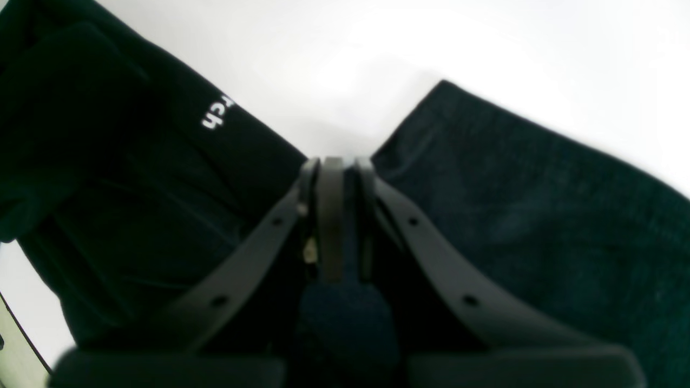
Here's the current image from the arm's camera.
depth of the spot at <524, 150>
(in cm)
From the viewpoint of this photo, the spot at <524, 150> is 17.1 cm away.
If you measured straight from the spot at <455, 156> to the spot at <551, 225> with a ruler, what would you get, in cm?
The spot at <551, 225> lies at a distance from the spot at <455, 156> of about 6.6 cm.
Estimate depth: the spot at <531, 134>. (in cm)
The z-distance from the camera to the spot at <531, 134> is 16.9 cm.
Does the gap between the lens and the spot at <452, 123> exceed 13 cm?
yes
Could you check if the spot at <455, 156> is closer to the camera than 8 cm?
no
